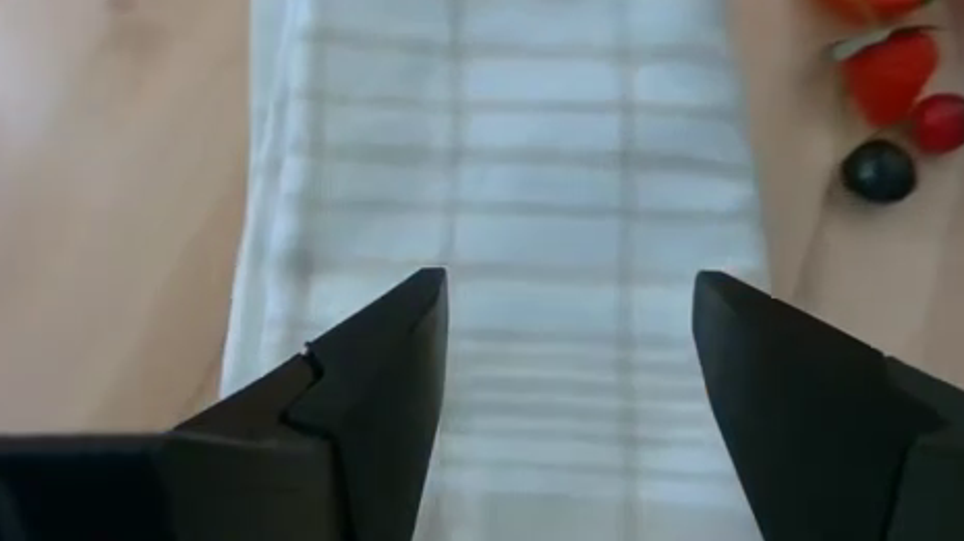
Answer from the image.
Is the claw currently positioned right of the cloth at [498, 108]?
Yes.
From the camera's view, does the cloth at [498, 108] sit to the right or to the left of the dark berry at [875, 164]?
Left.
